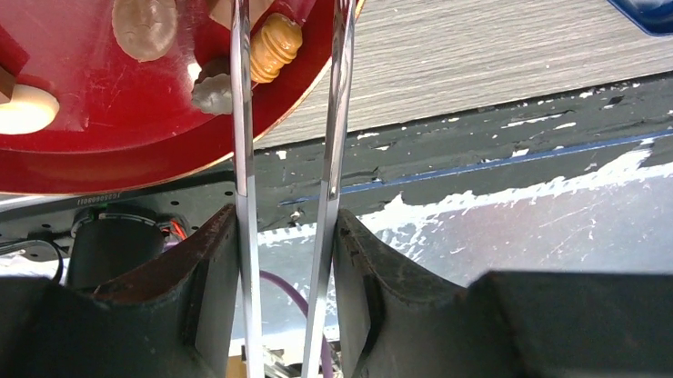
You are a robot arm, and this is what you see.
Should a person facing the camera turn right to look at the red plate at (128, 138)?
yes

Rotating the image by a half turn, which half holds the red plate at (128, 138), right or left?
right

